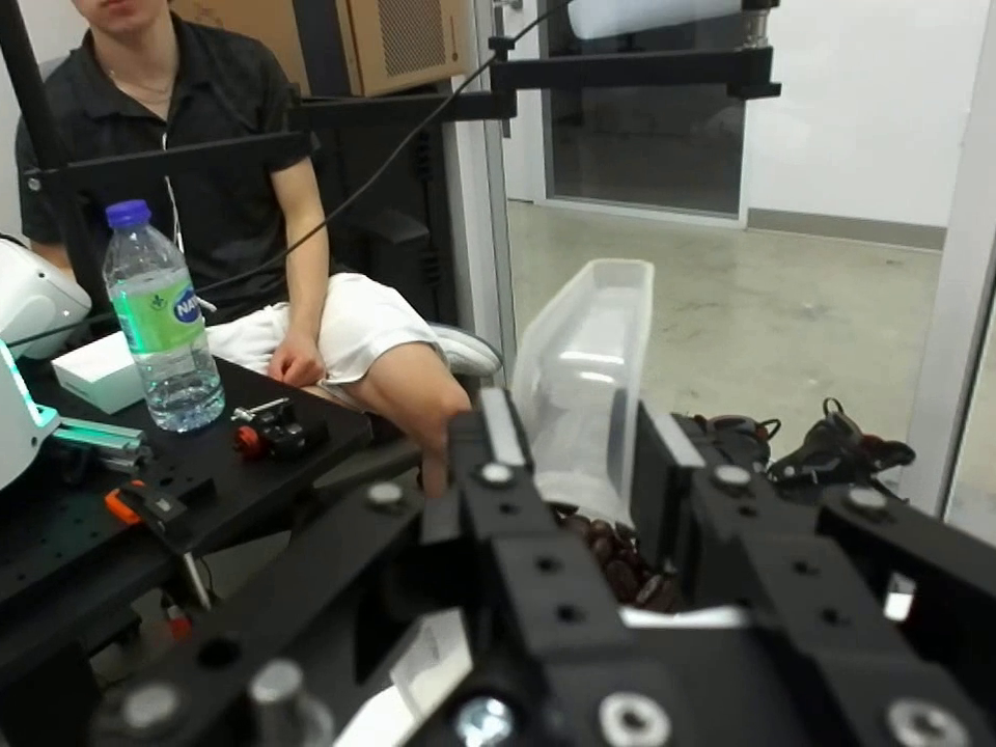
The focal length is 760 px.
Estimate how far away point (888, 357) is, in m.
2.503
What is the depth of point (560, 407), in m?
0.177
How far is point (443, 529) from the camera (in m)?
0.120
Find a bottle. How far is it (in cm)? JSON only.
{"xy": [164, 317], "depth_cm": 67.0}
